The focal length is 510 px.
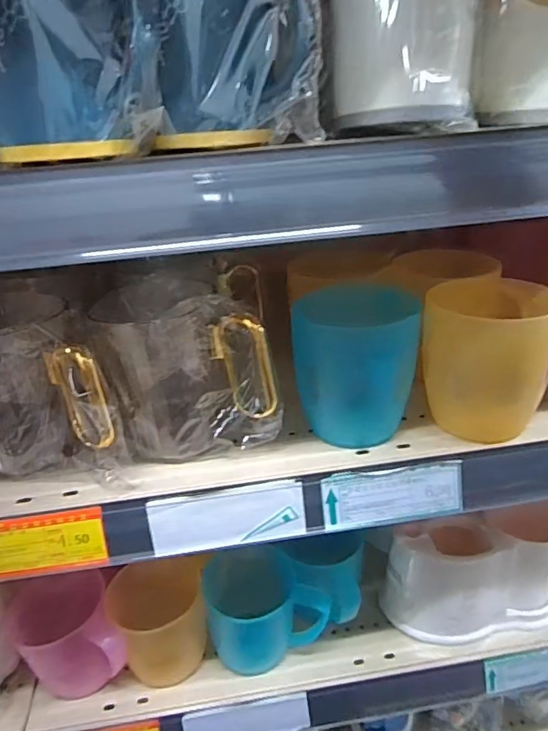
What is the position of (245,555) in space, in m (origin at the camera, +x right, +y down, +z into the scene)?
(-0.028, 0.188, 0.502)

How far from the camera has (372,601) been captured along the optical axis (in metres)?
0.533

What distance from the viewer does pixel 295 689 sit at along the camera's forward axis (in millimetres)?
470

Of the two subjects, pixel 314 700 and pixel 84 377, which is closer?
pixel 84 377

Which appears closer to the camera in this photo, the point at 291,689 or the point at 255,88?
the point at 255,88

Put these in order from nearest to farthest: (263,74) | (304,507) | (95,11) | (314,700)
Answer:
(95,11) → (263,74) → (304,507) → (314,700)

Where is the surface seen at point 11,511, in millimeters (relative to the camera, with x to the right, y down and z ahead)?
(-172, 96, 334)

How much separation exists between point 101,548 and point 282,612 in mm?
223

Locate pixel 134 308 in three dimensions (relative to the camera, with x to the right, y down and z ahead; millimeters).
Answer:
(-100, -40, 366)

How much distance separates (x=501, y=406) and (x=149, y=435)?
0.242m

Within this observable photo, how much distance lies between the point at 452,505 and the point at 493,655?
0.238 metres

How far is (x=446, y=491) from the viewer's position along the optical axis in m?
0.351

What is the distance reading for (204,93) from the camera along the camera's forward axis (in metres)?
0.268

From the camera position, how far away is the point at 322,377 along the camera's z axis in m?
0.345

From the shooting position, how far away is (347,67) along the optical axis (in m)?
0.288

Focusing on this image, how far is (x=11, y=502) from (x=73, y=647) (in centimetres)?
17.4

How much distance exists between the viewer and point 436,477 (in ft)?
1.142

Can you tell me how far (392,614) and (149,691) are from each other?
246 mm

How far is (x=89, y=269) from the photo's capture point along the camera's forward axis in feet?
1.435

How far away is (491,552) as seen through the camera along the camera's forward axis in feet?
1.526

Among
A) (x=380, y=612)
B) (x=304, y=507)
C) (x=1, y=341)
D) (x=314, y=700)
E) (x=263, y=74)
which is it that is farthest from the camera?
(x=380, y=612)

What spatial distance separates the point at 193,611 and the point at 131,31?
0.433 metres

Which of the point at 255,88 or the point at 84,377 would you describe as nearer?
the point at 255,88
